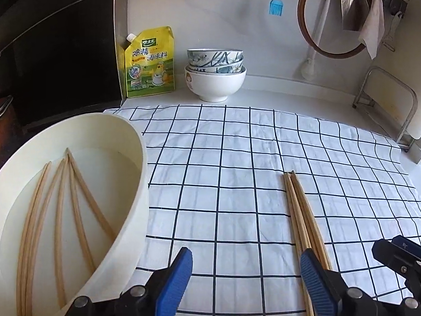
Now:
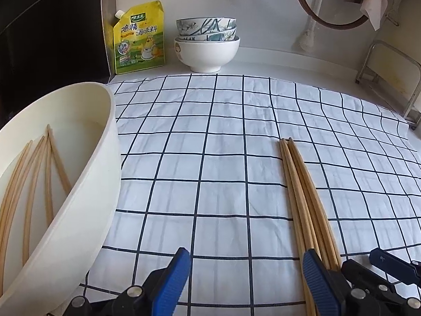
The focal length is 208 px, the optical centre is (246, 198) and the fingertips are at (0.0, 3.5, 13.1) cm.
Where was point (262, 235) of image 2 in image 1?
[271, 258]
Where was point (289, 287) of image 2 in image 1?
[293, 299]
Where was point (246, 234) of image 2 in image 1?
[258, 257]
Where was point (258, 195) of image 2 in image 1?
[267, 224]
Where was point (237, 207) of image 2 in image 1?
[250, 235]
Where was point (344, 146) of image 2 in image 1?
[340, 176]
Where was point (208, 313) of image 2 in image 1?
out of view
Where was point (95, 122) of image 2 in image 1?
[117, 152]
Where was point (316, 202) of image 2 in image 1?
[314, 229]
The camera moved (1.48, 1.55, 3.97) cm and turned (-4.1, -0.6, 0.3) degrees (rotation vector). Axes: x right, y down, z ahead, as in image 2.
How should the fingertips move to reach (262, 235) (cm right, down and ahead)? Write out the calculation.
In image 1: (271, 258)
Lens distortion: small
With the camera's turn undone = (271, 258) rotated by (4.1, 0.6, -0.3) degrees = (273, 242)
Shift in x = 273 - 262 = 11 px
Pixels from centre = 273 - 246 = 27 px
Depth = (focal length * move right - pixels from centre * move ahead) / shift = (208 * 1.48 - 27 * 3.97) / 11 = (307.84 - 107.19) / 11 = 200.65 / 11 = 18.2 cm
Right of the camera = (x - centre x) * depth / focal length = (262 - 246) * 18.2 / 208 = 1.4 cm
Down from the camera = (y - centre y) * depth / focal length = (235 - 198) * 18.2 / 208 = 3.2 cm
From the fingertips = (right, down, depth) - fingertips = (1.4, 3.2, 18.2) - (0.0, 3.5, 13.1) = (1.4, -0.3, 5.1) cm
Between the fingers? no
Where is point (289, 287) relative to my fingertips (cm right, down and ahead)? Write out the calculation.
In image 1: (293, 299)
Lens distortion: too large to triangulate
Depth by eye ≈ 15.2 cm
Right of the camera ≈ 3.4 cm
Down from the camera ≈ 7.0 cm
From the fingertips = (right, down, depth) - fingertips = (3.4, 7.0, 15.2) - (0.0, 3.5, 13.1) = (3.4, 3.5, 2.1) cm
Between the fingers? no
